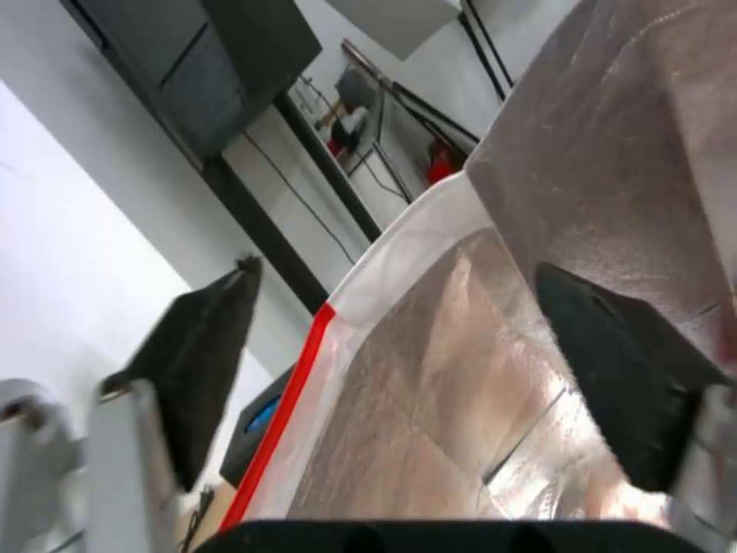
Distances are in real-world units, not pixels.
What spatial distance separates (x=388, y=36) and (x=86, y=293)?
135.4 centimetres

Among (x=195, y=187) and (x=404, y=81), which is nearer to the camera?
(x=195, y=187)

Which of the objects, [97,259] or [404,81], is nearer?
[97,259]

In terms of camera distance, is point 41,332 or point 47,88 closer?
point 47,88

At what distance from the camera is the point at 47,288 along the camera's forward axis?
2.385 feet

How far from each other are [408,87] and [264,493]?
270.6cm

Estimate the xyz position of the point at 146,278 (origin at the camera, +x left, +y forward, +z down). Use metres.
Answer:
(0.426, 0.705, 0.003)

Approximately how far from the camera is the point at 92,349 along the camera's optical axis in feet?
2.572

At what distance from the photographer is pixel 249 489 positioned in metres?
0.166

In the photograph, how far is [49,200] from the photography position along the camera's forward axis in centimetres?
65.1

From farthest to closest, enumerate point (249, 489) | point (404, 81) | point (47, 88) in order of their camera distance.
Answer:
point (404, 81) > point (47, 88) > point (249, 489)

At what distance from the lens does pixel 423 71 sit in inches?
101.67

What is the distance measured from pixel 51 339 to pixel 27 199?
0.817 feet

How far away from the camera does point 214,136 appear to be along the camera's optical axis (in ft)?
2.340

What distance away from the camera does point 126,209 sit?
0.662 meters

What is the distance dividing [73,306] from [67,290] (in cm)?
2.7

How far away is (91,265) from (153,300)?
120mm

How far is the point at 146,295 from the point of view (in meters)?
0.720

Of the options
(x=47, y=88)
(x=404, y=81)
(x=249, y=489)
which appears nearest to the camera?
(x=249, y=489)

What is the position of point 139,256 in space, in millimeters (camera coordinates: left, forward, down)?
(427, 687, -29)

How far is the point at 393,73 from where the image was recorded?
259.8 cm

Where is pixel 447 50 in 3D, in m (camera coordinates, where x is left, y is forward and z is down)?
(-0.531, 2.512, -1.150)

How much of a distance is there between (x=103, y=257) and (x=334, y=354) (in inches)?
27.26
